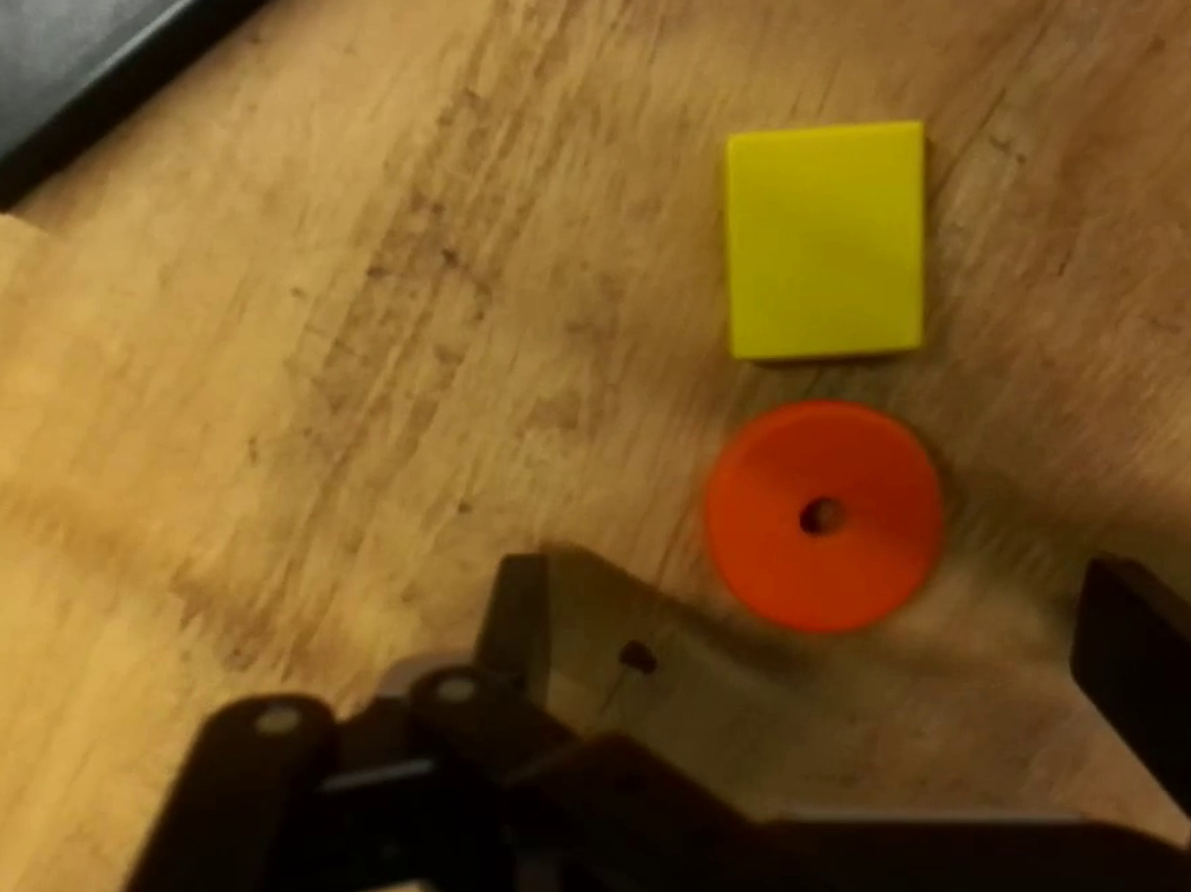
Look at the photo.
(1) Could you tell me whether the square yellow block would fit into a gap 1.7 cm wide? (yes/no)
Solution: no
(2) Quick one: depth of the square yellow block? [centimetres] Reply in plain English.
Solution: Depth: 13.8 cm.
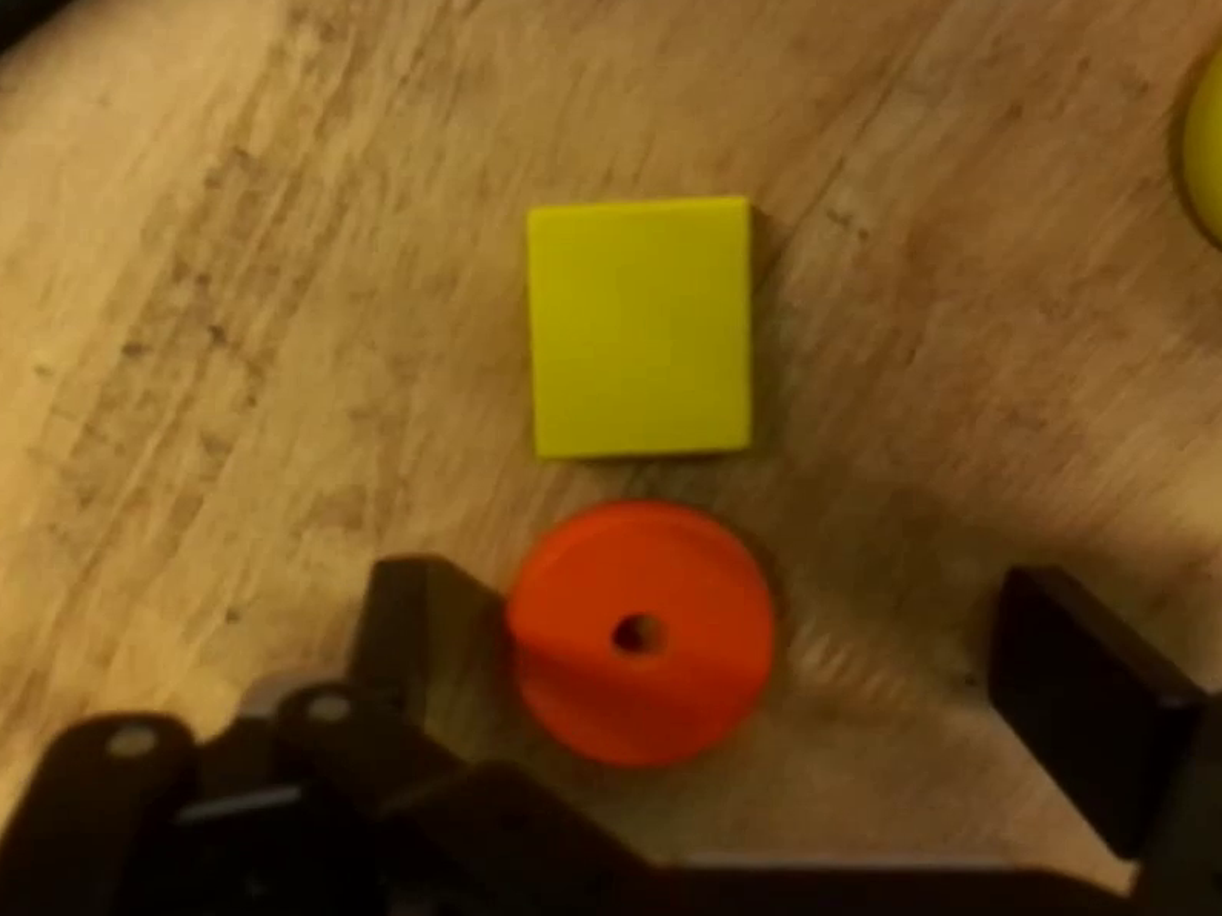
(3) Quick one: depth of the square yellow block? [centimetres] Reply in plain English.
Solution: Depth: 13.9 cm.
